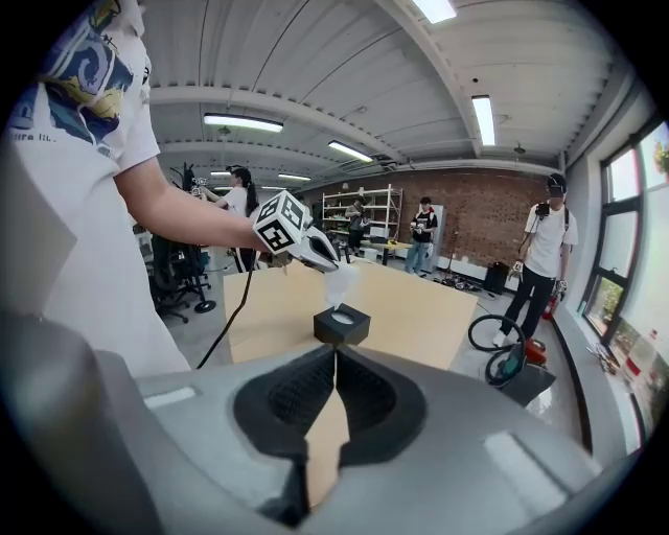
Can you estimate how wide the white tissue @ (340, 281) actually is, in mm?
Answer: 65 mm
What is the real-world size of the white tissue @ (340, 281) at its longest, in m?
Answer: 0.100 m
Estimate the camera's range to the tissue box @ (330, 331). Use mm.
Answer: 372 mm
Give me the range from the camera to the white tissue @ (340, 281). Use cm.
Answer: 35.8 cm
